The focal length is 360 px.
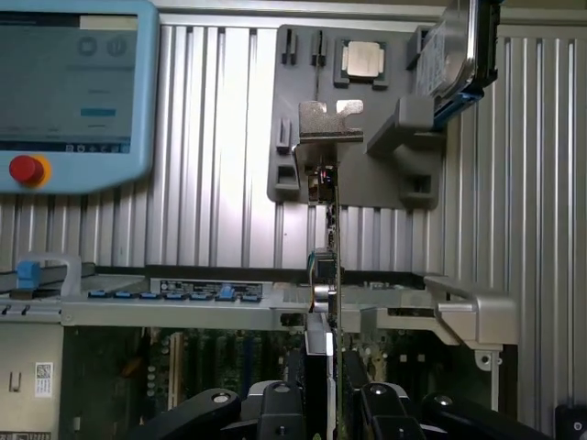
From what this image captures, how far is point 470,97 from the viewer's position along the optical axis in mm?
310

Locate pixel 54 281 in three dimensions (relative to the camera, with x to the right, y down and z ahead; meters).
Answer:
(-0.234, 0.057, 0.352)

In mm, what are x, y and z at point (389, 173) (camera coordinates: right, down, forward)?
(117, -61, 438)

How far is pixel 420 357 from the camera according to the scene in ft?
1.304

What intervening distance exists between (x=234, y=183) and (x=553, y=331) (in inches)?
17.01

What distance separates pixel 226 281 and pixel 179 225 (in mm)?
91

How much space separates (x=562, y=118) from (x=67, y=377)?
0.597 meters

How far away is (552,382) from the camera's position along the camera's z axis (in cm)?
43.7

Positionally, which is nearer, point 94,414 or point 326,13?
point 94,414

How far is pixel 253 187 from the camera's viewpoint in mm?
442

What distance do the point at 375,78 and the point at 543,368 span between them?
1.341 ft

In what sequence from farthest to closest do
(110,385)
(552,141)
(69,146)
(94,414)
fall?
(552,141), (69,146), (110,385), (94,414)

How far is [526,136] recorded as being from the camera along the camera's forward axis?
44.8 centimetres

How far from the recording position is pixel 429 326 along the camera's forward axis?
11.13 inches

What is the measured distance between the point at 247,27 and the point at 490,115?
1.065ft

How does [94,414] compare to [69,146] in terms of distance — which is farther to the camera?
[69,146]

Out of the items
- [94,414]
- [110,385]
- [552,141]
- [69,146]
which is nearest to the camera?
[94,414]

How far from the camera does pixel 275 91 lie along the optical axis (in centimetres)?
44.0

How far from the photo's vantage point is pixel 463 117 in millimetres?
449

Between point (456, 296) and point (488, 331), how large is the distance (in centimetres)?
4.1

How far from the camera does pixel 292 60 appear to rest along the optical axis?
436mm

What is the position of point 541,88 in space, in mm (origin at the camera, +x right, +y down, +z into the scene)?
(314, -172, 451)

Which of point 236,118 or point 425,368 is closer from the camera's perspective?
point 425,368
